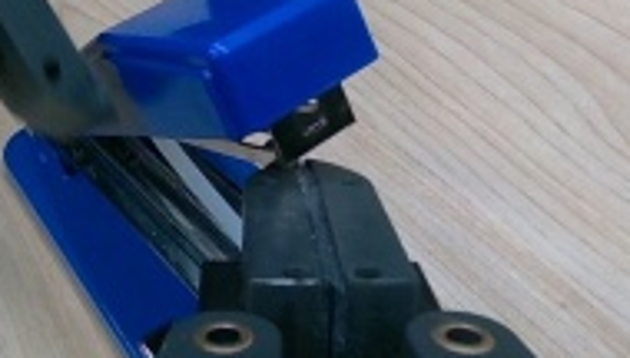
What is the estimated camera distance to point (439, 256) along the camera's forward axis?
180 mm

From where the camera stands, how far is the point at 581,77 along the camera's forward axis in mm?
222

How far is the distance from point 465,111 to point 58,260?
0.400 ft

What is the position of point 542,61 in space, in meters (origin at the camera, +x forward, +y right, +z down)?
(0.229, 0.069, -0.036)

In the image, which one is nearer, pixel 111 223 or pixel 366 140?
pixel 111 223

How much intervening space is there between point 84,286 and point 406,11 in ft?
0.47

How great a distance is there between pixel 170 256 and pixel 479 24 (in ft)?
0.45

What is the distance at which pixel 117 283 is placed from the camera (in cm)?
16.3

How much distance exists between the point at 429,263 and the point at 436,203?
1.9 centimetres

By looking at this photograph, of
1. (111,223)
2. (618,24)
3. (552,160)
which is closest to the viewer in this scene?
(111,223)

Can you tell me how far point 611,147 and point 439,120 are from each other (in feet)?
0.15

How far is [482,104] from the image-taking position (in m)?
0.22

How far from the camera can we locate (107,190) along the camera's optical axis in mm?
175

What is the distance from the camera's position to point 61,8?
0.854 feet

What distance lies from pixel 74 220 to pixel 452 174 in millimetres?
100

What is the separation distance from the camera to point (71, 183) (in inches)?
7.26

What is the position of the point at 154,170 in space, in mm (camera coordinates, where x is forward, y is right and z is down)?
(162, -37, -2)

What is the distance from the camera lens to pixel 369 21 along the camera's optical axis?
0.24 metres

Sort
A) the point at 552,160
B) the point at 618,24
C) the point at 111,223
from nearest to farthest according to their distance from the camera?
the point at 111,223 → the point at 552,160 → the point at 618,24

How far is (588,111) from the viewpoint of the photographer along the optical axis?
0.698 feet

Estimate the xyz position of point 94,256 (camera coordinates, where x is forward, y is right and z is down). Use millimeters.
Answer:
(169, -53, 19)

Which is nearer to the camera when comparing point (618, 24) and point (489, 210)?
point (489, 210)
